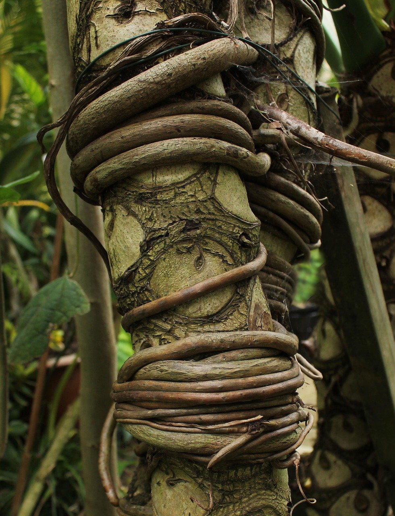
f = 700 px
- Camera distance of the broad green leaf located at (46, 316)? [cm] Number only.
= 69.4
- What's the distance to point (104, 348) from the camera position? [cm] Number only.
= 72.8
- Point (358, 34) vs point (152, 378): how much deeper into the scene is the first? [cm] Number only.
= 25.2
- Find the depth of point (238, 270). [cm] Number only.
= 46.5
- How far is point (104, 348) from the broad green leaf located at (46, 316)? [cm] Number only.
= 7.2
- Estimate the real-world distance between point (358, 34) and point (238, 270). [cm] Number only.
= 36.2
